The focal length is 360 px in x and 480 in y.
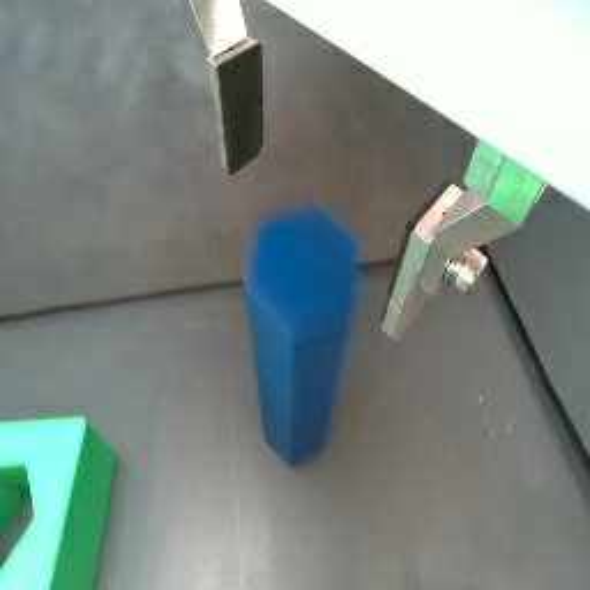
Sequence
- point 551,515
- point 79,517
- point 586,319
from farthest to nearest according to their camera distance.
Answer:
point 586,319 > point 551,515 > point 79,517

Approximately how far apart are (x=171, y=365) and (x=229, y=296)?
6.9cm

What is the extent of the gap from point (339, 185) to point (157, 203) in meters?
0.160

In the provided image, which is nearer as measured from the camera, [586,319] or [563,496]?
[563,496]

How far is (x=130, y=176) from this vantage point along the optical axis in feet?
1.004

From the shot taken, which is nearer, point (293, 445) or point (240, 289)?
point (293, 445)

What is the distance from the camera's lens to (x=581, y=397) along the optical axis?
261 millimetres

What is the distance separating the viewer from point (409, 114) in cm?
32.0

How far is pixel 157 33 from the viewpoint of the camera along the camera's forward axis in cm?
29.2

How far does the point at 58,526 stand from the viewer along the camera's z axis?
196 mm

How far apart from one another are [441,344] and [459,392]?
0.113 ft

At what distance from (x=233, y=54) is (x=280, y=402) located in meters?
0.128

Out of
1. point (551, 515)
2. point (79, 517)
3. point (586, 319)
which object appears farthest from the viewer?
point (586, 319)

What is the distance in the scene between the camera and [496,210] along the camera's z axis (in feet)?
0.305

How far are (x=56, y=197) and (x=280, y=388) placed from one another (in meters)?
0.247

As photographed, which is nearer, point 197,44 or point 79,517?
point 79,517

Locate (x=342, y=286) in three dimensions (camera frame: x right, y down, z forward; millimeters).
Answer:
(22, -3, 145)

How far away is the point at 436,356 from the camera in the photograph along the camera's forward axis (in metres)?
0.300

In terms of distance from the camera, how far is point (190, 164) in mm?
309

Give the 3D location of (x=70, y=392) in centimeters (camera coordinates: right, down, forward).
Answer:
(-17.5, 5.8, 28.8)

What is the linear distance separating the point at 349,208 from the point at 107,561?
27.5 cm

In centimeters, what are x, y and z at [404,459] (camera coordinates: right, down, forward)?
(8.5, 8.9, 26.1)

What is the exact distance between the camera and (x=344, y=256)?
0.495ft
